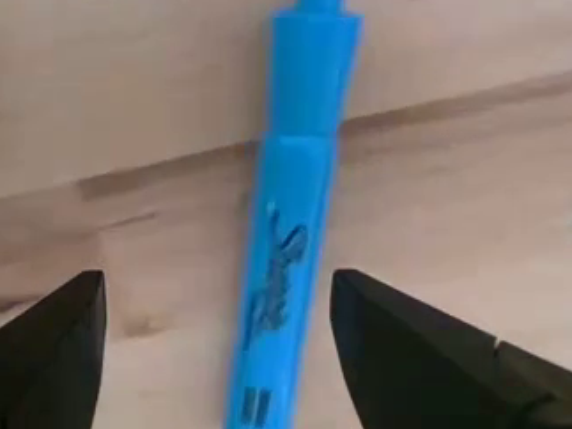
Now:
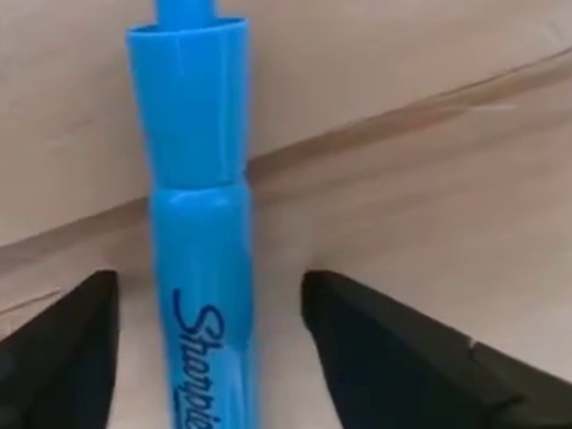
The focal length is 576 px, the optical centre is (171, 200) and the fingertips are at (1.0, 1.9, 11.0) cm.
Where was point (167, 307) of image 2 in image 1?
[263, 226]
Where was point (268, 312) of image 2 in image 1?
[331, 244]
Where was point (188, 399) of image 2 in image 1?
[266, 301]
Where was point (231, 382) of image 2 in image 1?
[303, 285]
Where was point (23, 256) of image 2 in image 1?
[133, 181]
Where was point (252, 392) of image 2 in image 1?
[311, 303]
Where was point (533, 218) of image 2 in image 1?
[526, 192]
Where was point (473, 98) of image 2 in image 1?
[496, 99]
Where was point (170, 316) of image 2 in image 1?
[265, 233]
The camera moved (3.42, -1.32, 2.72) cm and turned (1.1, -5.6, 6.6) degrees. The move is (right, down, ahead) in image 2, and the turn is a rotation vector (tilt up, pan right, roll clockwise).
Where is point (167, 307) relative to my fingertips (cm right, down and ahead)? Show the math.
In image 1: (263, 226)
Lens distortion: small
With the camera's turn undone = (263, 226) rotated by (-1.1, 5.6, -6.6) degrees = (325, 223)
Shift in x = 325 − 167 = 158 px
Pixels from centre = 325 − 171 = 154 px
Depth = (focal length × move right − pixels from centre × move ahead) ÷ shift = (576 × 3.42 − 154 × 2.72) ÷ 158 = (1969.92 − 418.88) ÷ 158 = 1551.04 ÷ 158 = 9.8 cm
Right of the camera = (x − centre x) × depth ÷ focal length = (167 − 171) × 9.8 ÷ 576 = -0.1 cm
Down from the camera = (y − centre y) × depth ÷ focal length = (307 − 200) × 9.8 ÷ 576 = 1.8 cm
From the fingertips = (right, down, depth) − fingertips = (-0.1, 1.8, 9.8) − (1.0, 1.9, 11.0) = (-1.1, -0.1, -1.2) cm
Between the fingers? yes
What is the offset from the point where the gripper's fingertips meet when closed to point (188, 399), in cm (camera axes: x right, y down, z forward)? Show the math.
In image 1: (266, 301)
Lens distortion: small
With the camera's turn undone = (266, 301) rotated by (-1.1, 5.6, -6.6) degrees = (337, 300)
Shift in x = 337 − 188 = 149 px
Pixels from centre = 337 − 171 = 166 px
Depth = (focal length × move right − pixels from centre × move ahead) ÷ shift = (576 × 3.42 − 166 × 2.72) ÷ 149 = (1969.92 − 451.52) ÷ 149 = 1518.4 ÷ 149 = 10.2 cm
Right of the camera = (x − centre x) × depth ÷ focal length = (188 − 171) × 10.2 ÷ 576 = 0.3 cm
Down from the camera = (y − centre y) × depth ÷ focal length = (399 − 200) × 10.2 ÷ 576 = 3.5 cm
From the fingertips = (right, down, depth) − fingertips = (0.3, 3.5, 10.2) − (1.0, 1.9, 11.0) = (-0.7, 1.6, -0.8) cm
Between the fingers? maybe
